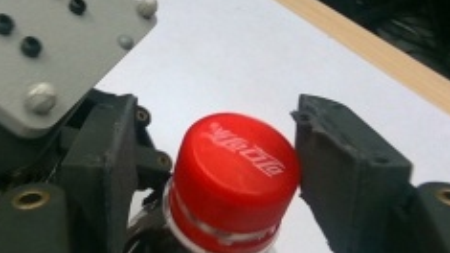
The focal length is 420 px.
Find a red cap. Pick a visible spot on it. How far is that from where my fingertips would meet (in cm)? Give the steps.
Where the fingertips would meet: pixel (212, 127), depth: about 11.2 cm
Red cap: pixel (238, 171), depth: about 8.5 cm
Forward = object depth - fingertip depth = 8.5 - 11.2 = -2.7 cm
Right of the fingertips: about 0.3 cm
Down from the fingertips: about 0.7 cm
Distance = sqrt(forward^2 + right^2 + down^2) = sqrt((-2.7)^2 + 0.3^2 + 0.7^2) = 2.8 cm
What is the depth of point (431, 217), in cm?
6.0
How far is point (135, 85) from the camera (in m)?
0.42
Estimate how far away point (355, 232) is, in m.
0.07
